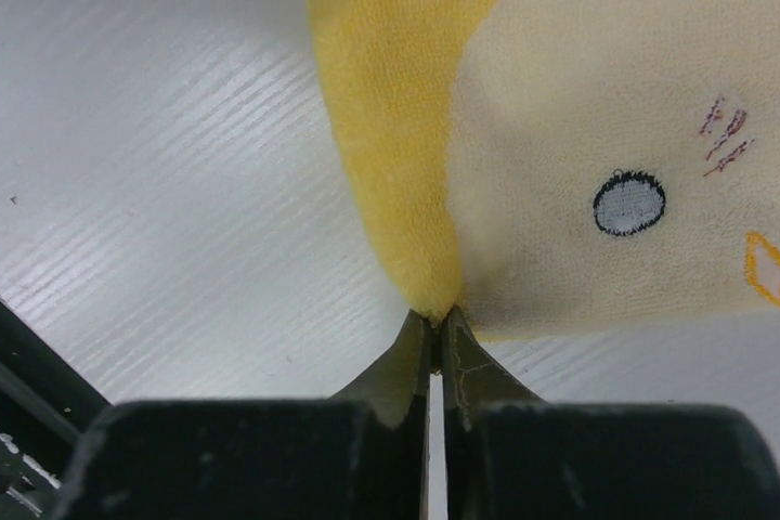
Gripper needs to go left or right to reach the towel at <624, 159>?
Right, no doubt.
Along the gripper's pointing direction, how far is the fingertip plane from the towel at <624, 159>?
About 0.8 inches.
